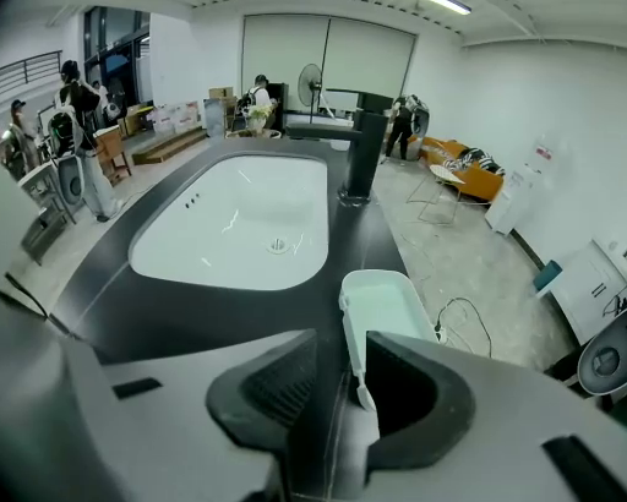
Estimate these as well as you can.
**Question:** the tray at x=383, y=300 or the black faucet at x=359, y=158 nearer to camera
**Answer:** Going with the tray.

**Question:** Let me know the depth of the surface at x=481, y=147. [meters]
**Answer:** 2.011 meters or so.

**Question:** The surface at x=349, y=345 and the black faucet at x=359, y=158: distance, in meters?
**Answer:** ~0.273 meters

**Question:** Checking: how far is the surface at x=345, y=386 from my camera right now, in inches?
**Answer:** Looks like 5.2 inches.

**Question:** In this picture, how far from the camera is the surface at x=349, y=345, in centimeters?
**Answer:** Maybe 14.7 centimeters.

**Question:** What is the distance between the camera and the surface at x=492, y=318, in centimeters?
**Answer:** I'd say 88.9 centimeters.

